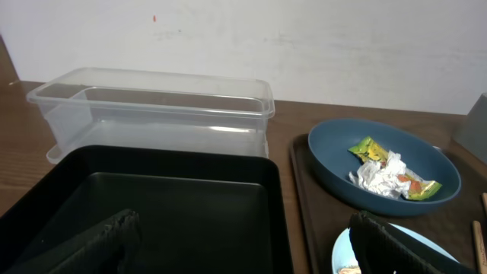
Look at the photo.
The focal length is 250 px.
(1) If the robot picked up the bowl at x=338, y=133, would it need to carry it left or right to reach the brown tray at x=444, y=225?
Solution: Right
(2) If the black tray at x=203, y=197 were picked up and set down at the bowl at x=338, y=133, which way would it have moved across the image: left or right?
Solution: Right
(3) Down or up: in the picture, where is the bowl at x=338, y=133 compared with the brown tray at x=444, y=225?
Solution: Up
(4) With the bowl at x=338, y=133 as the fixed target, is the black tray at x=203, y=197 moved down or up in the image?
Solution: Up
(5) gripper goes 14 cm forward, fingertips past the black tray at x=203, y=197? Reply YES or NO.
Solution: NO
